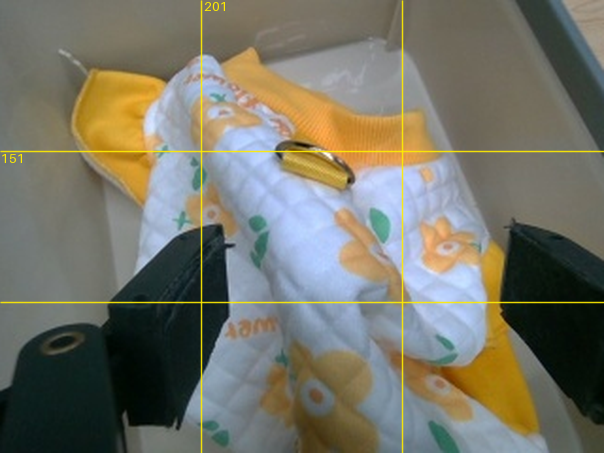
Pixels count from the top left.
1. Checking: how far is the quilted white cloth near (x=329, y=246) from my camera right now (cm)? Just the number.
9.9
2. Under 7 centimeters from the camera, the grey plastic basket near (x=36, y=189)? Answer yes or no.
No
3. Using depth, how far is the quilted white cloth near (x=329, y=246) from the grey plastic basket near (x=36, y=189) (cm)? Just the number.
11.7
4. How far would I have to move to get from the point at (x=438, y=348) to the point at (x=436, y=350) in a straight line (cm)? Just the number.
0.1
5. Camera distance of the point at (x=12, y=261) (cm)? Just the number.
12.7
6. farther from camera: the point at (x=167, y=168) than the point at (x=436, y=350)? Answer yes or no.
Yes
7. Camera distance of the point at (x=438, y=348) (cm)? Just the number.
11.8
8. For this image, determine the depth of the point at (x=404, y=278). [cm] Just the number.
14.2
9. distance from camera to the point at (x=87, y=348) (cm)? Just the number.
6.3
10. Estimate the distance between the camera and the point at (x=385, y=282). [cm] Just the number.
9.8
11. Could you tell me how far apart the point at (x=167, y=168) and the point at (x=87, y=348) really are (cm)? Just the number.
12.6
